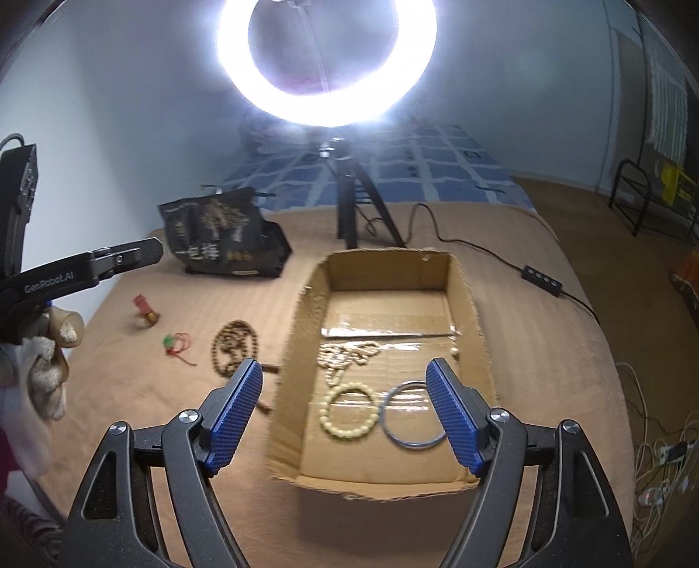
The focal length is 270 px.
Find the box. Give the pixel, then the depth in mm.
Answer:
[463, 317], 265 mm

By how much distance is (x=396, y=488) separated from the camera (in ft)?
0.577

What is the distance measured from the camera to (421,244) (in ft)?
1.393

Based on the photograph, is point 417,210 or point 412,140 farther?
point 412,140

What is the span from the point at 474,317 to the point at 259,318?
272mm

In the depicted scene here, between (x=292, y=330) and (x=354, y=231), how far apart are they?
0.169 metres

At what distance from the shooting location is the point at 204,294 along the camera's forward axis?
415 mm

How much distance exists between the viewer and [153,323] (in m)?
0.381

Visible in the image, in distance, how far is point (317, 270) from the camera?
320 mm

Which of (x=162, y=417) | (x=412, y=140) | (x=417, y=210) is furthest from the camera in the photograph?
(x=412, y=140)

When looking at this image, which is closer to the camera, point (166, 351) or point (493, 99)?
point (166, 351)

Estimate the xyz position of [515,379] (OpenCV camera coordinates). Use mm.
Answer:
(185, 96, 237)

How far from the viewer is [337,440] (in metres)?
0.223

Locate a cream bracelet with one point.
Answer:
[347,415]

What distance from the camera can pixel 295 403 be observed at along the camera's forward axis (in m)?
0.230

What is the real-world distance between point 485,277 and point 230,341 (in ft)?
1.195

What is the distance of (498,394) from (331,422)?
17.3 centimetres

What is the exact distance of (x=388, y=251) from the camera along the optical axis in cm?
32.1

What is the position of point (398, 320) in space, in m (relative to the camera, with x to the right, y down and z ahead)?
(0.064, 0.035, 0.314)
